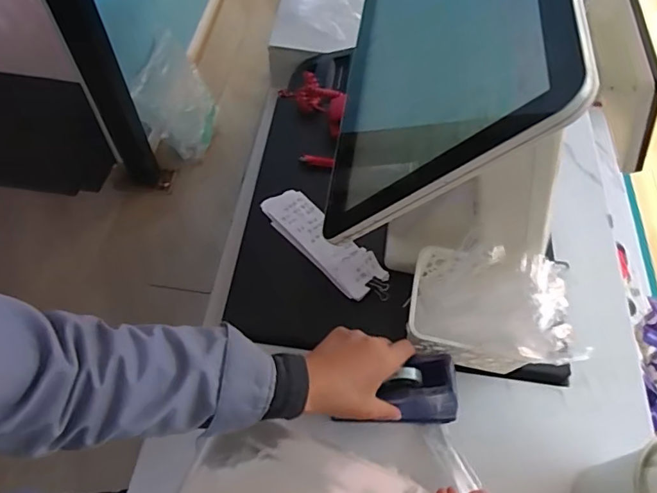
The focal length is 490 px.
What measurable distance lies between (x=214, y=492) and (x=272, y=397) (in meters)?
0.17

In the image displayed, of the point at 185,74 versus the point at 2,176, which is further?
the point at 2,176

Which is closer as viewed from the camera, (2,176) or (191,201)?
(191,201)

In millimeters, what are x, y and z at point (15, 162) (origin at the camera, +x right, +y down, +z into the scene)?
(-1313, -354, 2057)

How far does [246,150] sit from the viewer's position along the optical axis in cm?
183.0

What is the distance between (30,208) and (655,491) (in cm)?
201.0

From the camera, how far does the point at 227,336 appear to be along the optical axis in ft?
1.45

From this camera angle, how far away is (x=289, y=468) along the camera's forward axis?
529 millimetres

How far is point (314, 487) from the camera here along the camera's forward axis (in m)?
0.52

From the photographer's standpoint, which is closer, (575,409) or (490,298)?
(490,298)

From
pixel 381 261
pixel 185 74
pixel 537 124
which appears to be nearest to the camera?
pixel 537 124

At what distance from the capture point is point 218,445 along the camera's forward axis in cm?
53.8

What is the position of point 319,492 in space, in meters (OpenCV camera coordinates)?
(-0.009, 0.259, 0.515)

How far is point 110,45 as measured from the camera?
1472 mm

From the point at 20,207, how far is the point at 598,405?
6.408 feet

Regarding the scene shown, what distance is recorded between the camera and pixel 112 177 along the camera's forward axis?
6.017 feet

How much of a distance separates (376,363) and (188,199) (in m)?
1.53

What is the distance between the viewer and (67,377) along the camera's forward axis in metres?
0.34

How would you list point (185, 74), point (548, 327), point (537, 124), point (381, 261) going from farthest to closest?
point (185, 74)
point (381, 261)
point (548, 327)
point (537, 124)

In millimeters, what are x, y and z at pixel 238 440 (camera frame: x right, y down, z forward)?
(-100, 215, 542)

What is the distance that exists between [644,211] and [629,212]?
52.7 centimetres

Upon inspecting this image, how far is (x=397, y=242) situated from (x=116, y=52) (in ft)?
4.16

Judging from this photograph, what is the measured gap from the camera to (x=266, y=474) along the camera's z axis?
0.53 metres
